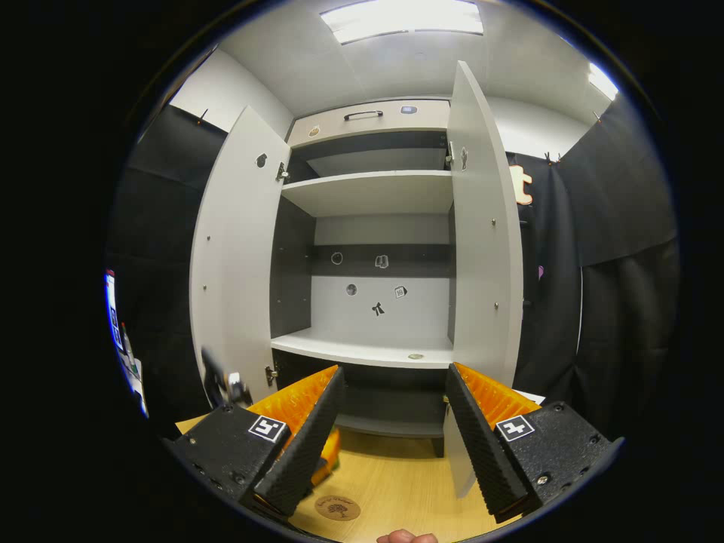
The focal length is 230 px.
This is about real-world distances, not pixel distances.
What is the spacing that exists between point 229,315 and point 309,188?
406 mm

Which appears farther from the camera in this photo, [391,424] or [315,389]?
[391,424]

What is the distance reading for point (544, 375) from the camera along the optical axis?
72.9cm

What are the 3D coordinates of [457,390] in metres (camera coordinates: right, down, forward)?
(0.055, 0.079, 0.109)

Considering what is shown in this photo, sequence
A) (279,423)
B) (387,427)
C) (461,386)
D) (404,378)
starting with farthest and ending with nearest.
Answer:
(404,378)
(387,427)
(461,386)
(279,423)

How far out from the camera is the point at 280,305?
0.63 meters

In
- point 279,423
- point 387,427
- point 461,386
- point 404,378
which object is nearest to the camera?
point 279,423

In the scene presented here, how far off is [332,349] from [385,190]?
474mm

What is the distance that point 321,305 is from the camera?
2.856ft

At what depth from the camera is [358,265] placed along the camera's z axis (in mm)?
837

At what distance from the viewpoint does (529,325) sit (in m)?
0.78

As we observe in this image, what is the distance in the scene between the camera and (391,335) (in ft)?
2.57

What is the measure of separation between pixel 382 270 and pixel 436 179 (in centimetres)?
42.7

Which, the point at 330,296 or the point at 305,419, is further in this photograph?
the point at 330,296

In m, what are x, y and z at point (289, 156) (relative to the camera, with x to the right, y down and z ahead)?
(-0.233, -0.403, 0.580)

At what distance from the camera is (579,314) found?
2.251 ft

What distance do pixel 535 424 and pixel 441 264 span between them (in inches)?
29.03

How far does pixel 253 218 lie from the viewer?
0.49 meters

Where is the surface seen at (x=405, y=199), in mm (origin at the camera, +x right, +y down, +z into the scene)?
(119, -240, 626)

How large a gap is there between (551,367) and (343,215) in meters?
1.27

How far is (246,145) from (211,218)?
0.710 ft

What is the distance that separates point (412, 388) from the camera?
621mm

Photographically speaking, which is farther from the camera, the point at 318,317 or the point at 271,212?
the point at 318,317
